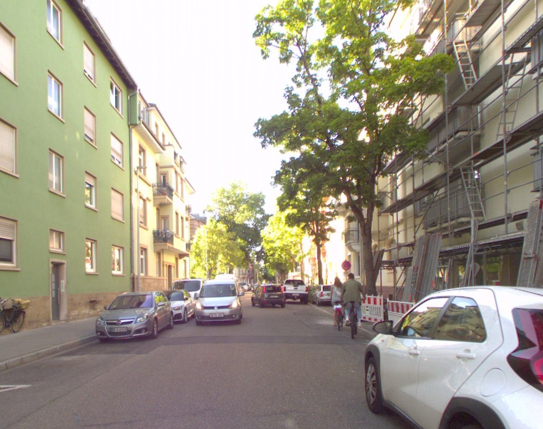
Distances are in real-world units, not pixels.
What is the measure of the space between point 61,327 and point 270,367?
31.0 ft

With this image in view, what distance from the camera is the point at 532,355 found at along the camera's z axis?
8.12 ft

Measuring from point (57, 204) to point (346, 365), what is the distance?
40.9 feet

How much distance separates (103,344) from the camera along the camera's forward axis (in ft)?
34.1

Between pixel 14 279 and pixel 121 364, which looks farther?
pixel 14 279

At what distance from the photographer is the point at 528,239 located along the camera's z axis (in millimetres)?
8846

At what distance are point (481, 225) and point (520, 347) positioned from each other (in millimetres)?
11760

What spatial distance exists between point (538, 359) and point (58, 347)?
33.3 feet

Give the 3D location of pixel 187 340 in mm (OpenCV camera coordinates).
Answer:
(-2361, 3403, 10659)

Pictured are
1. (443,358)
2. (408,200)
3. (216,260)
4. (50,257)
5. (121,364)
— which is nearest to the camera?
(443,358)

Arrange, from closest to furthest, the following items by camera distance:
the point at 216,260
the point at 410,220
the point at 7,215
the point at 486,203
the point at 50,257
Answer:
the point at 7,215 < the point at 50,257 < the point at 486,203 < the point at 410,220 < the point at 216,260

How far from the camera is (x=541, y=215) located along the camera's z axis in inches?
343

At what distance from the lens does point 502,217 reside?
1182cm

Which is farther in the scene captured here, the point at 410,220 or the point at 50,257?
the point at 410,220

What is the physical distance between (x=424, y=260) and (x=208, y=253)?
4767cm

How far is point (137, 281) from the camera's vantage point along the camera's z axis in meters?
23.8

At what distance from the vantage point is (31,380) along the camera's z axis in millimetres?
6101

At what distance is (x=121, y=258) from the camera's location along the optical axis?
71.7 ft

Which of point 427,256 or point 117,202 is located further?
point 117,202

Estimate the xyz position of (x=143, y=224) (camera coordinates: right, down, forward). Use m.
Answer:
(-8.78, 0.63, 26.72)

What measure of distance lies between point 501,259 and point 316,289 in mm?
19500

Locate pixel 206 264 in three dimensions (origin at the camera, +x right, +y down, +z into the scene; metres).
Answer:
(-10.05, 7.35, 60.01)

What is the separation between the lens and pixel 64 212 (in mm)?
15282
